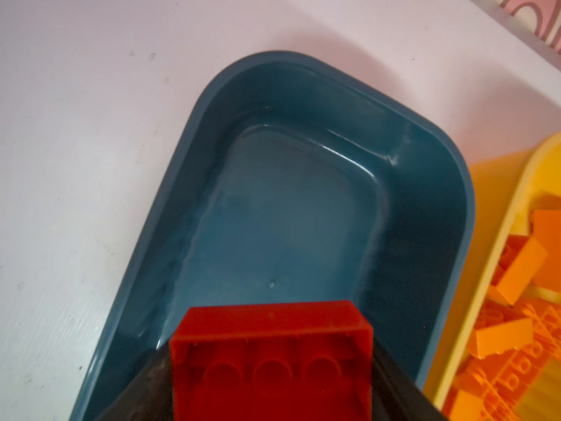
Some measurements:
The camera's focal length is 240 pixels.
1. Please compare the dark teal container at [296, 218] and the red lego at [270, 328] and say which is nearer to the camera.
red lego
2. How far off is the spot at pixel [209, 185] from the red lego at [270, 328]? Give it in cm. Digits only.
11.5
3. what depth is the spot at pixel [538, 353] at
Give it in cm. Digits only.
20.1
